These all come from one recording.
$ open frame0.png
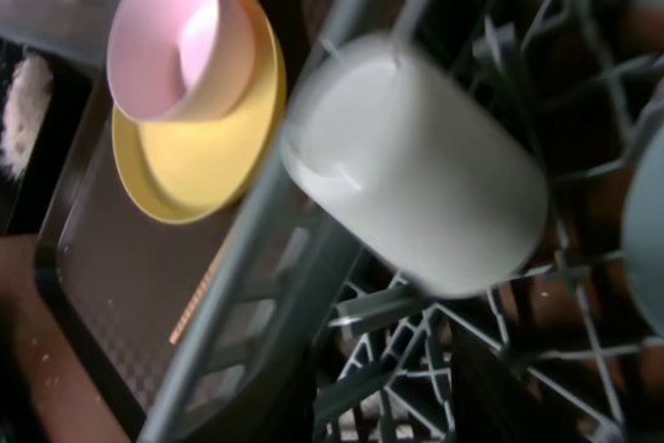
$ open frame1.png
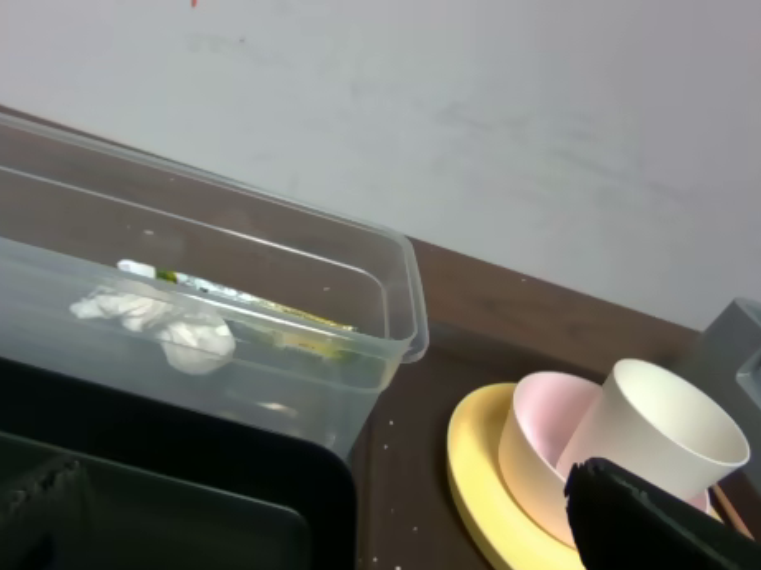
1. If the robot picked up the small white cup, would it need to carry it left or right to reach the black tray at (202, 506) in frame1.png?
left
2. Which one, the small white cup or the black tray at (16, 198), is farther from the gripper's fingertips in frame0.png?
the black tray
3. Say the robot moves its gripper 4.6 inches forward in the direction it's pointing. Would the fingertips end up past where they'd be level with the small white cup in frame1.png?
nope
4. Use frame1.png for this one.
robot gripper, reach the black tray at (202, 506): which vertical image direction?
down
